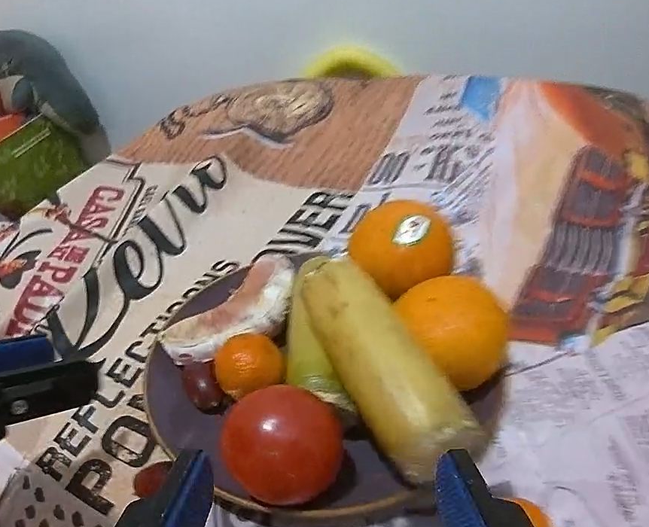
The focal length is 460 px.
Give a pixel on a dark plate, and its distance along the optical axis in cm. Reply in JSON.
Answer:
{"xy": [178, 404], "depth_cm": 22.6}

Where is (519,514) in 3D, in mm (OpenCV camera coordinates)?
(40, 49, 78)

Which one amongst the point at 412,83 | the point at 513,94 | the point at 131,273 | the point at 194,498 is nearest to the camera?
the point at 194,498

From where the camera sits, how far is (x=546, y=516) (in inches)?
6.24

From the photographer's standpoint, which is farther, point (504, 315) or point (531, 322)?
point (531, 322)

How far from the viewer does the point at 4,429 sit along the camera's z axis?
11.8cm

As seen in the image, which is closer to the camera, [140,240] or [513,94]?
[140,240]

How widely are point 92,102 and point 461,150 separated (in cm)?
148.3

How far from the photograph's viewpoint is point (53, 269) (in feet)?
1.241

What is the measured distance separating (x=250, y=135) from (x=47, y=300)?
275mm

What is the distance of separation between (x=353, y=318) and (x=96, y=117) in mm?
1615

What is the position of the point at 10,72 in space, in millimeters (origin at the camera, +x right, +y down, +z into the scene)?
(-1044, -707, 1231)

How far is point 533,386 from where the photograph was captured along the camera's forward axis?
8.73 inches

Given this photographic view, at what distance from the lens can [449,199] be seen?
0.378 meters

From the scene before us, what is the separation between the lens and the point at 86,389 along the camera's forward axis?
6.13 inches

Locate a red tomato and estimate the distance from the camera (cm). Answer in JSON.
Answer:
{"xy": [281, 443], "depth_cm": 16.0}

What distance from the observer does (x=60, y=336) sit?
12.36 inches

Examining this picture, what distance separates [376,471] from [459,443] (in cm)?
4.9

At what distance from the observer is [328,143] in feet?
1.643
